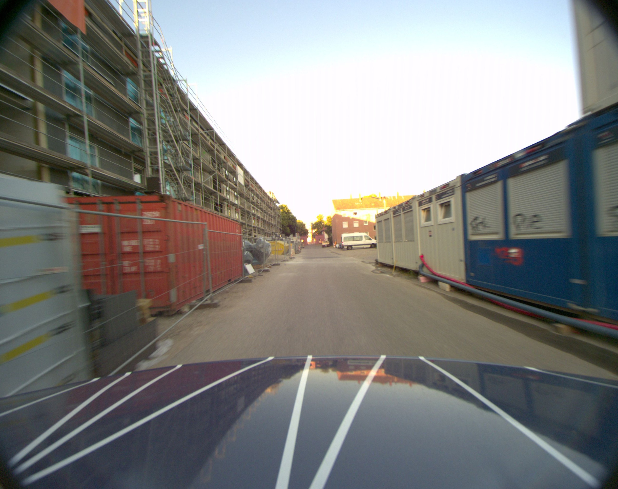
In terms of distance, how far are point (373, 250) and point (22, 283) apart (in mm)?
28977

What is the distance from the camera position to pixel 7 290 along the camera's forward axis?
5.53 feet

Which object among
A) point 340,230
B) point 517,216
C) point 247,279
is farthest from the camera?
point 340,230

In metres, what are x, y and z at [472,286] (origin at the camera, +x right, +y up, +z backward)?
(3.95, -0.95, -5.29)

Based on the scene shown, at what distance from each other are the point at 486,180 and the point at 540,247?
1.80m

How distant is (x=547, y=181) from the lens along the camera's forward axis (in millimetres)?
3555

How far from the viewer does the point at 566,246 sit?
335cm

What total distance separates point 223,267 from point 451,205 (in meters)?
7.53

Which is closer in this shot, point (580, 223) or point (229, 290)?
point (580, 223)

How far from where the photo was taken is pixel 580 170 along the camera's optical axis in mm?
3135

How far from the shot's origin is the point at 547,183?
3568mm

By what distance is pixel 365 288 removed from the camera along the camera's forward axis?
7672 millimetres

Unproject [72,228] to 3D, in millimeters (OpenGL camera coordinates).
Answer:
(-2307, 179, -2109)

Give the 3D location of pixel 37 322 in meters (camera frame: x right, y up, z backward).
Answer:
(-2.32, -0.64, -1.85)

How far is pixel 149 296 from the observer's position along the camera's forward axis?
459 centimetres

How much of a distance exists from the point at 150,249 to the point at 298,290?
4531 millimetres

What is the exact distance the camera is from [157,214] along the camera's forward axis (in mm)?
4569

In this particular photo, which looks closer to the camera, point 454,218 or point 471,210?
point 471,210

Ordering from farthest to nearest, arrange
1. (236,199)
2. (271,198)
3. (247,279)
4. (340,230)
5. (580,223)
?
1. (340,230)
2. (271,198)
3. (236,199)
4. (247,279)
5. (580,223)

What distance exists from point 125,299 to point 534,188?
8066 millimetres

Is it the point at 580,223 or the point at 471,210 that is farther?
the point at 471,210

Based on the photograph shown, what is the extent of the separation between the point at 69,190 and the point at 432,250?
13974mm

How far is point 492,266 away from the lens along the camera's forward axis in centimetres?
472
